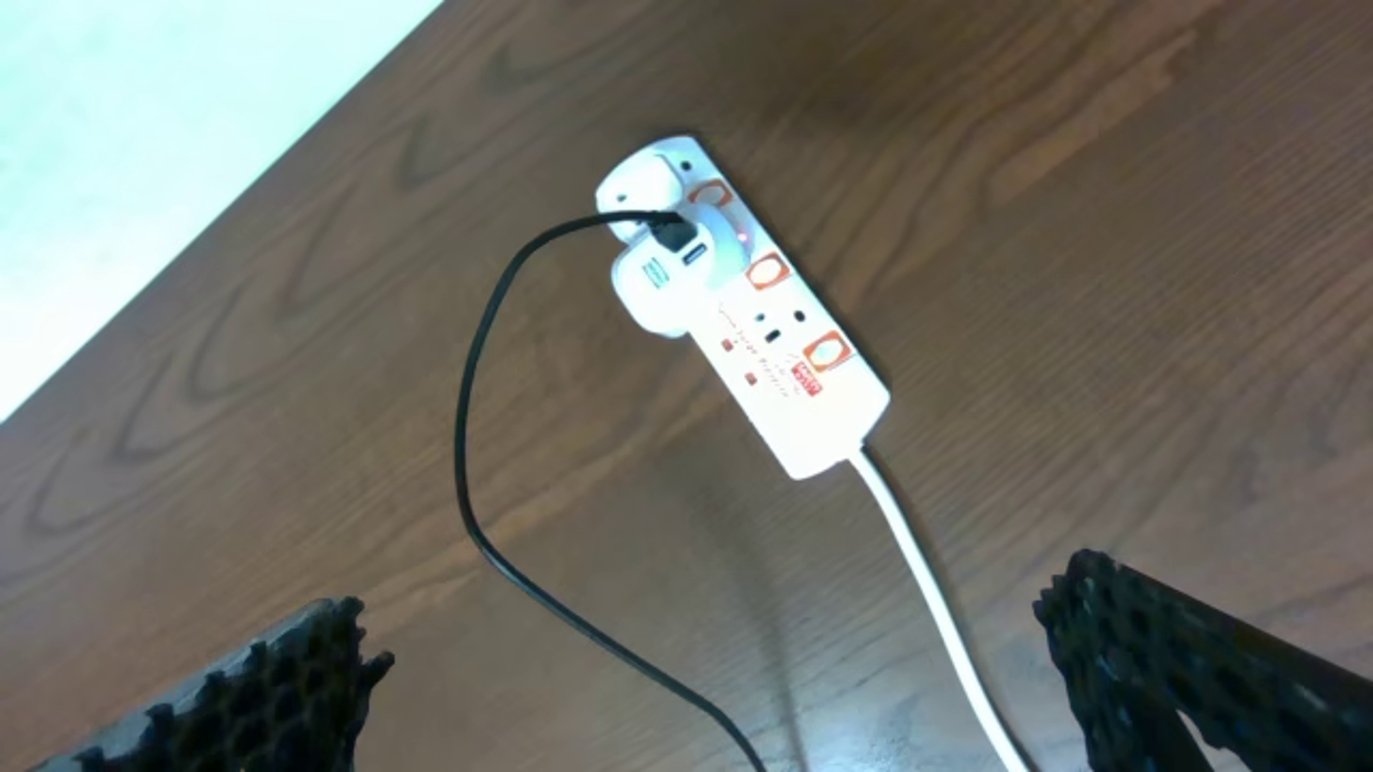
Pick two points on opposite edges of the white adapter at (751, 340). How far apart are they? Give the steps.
Actual size ≈ 20.5 cm
Endpoints: (618, 168), (844, 459)
Apparent size = sqrt((844 - 618)^2 + (459 - 168)^2) = 368 px
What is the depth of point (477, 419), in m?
0.44
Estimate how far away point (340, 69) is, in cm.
50.2
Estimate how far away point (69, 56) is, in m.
0.40
